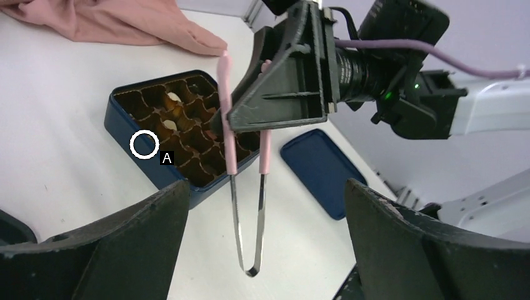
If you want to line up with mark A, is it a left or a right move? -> Left
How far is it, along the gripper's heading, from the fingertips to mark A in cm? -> Approx. 14.1 cm
